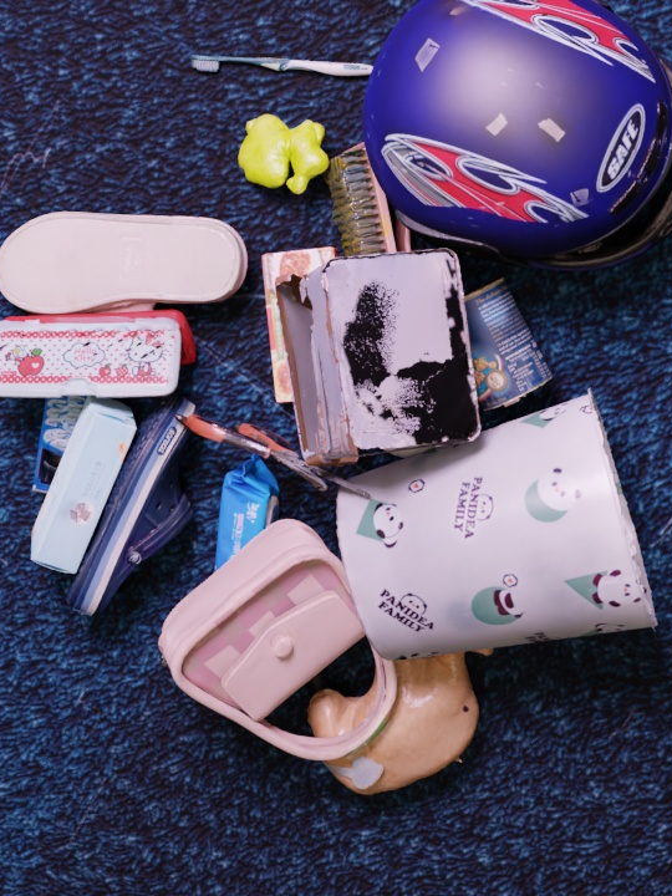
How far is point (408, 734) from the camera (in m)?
1.143
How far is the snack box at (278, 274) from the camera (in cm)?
116.6
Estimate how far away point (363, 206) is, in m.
1.093
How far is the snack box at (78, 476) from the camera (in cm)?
117.2
